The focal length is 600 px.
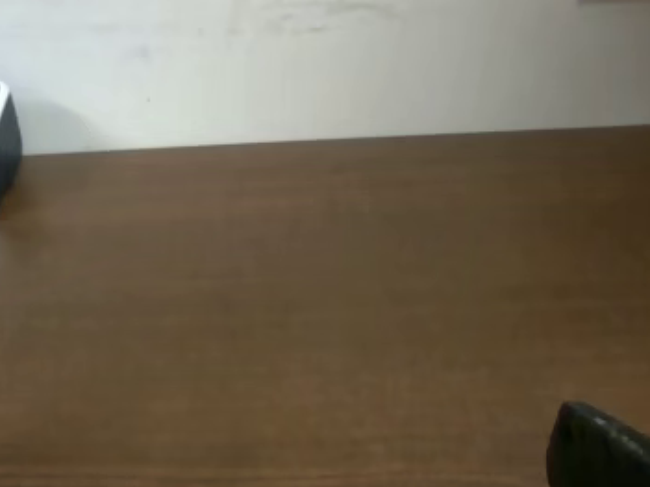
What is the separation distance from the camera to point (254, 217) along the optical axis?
497mm

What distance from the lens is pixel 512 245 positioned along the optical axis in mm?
471

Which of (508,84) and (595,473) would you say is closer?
(595,473)

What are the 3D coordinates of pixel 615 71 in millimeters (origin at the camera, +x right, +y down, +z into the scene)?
(300, -181, 654)

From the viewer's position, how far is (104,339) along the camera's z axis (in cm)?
36.4

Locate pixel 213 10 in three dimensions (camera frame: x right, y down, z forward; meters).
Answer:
(-0.107, -0.224, 0.557)

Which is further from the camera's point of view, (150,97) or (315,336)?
(150,97)

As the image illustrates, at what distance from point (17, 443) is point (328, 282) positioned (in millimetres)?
218

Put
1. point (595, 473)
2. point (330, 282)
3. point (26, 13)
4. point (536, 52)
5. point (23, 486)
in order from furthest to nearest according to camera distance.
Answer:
point (536, 52) > point (26, 13) > point (330, 282) > point (23, 486) > point (595, 473)

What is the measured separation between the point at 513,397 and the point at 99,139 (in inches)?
18.61

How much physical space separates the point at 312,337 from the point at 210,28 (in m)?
0.345

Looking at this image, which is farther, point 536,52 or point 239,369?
point 536,52

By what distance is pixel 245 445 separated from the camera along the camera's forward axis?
303 millimetres

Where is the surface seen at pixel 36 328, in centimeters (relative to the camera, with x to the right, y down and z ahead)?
(-18.6, 5.5, 37.0)

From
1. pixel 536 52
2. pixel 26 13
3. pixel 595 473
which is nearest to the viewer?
pixel 595 473

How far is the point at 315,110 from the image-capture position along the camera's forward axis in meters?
0.627

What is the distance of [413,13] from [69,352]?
447mm

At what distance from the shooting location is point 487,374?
35.4 cm

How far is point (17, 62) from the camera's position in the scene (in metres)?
0.553

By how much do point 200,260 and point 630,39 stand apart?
49.8 centimetres

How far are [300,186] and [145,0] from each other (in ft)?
0.758

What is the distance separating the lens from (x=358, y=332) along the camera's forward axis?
38.0cm

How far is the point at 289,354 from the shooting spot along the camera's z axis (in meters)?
0.361
